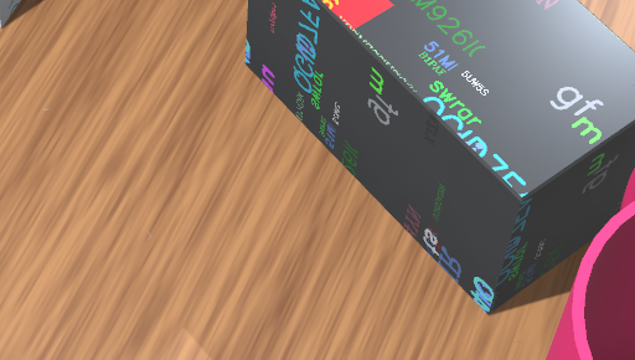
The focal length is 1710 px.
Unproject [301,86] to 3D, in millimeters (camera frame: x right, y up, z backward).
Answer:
(-5, 31, -565)

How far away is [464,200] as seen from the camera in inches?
20.27

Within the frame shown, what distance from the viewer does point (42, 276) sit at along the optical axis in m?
0.540

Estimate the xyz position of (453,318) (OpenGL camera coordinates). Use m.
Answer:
(0.043, -0.044, -0.541)

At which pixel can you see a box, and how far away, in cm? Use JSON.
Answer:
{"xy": [452, 78], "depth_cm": 51.1}

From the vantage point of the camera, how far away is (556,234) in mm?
530

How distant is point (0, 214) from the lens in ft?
1.810

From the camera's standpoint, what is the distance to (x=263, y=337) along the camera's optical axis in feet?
1.747

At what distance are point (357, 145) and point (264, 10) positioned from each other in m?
0.054

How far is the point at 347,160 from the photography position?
566 millimetres

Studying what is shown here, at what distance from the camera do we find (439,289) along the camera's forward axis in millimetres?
546

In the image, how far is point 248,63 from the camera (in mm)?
589
